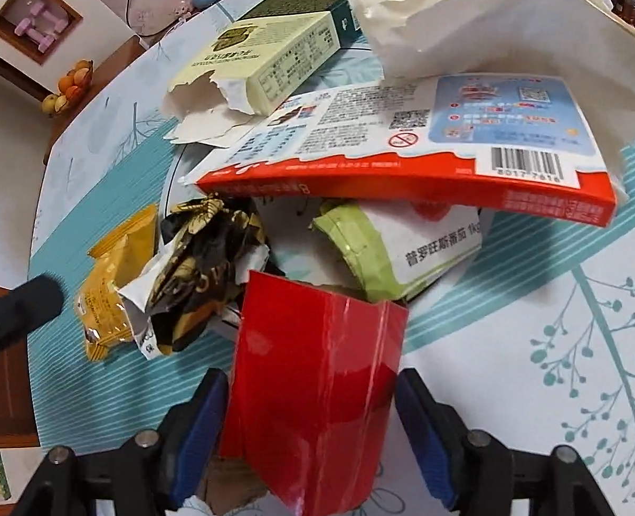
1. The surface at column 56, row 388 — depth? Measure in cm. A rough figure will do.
It's about 20 centimetres away.
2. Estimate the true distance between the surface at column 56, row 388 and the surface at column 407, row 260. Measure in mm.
approx 294 millimetres
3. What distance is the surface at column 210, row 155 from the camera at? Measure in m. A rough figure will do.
Somewhere near 0.16 metres.
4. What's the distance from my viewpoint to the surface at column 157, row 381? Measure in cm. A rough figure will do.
16 centimetres.
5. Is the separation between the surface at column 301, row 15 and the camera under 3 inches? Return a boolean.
False
